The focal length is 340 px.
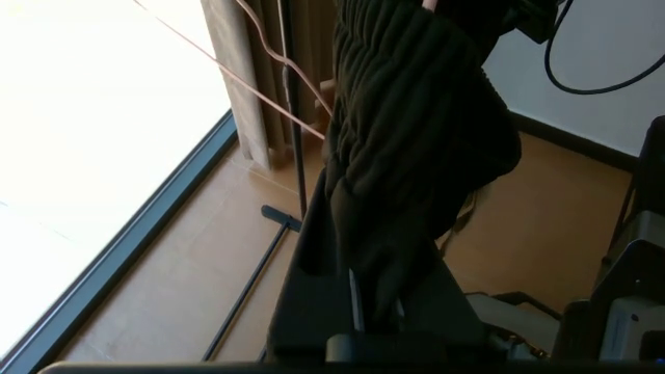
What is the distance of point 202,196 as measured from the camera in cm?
138.1

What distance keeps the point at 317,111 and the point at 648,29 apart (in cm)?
118.9

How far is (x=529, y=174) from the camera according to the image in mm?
1498

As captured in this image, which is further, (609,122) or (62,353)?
(609,122)

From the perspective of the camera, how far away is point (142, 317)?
114.1cm

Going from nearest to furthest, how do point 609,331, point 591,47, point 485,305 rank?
point 609,331, point 485,305, point 591,47

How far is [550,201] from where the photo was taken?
1.426 m

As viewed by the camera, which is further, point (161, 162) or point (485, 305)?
point (161, 162)

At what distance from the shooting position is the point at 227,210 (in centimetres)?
135.2

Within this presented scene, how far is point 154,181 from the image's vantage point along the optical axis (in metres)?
1.315

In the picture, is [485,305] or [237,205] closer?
[485,305]

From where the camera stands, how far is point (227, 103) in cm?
145.6

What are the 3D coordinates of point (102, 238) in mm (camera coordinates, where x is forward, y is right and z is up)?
(1205, -810, -189)

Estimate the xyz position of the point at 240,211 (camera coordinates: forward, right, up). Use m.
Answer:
(1.350, -0.353, -0.102)

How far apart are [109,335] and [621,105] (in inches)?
80.53

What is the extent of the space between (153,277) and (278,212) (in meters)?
0.503

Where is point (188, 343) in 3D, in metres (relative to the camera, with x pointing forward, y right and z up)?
(1.104, -0.461, -0.516)

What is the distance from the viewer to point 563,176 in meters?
1.485

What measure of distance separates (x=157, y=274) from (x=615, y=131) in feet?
6.244

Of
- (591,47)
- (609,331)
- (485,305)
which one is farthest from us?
(591,47)

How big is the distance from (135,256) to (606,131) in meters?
1.941

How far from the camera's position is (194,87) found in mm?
1260

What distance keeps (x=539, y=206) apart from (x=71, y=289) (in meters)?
1.783
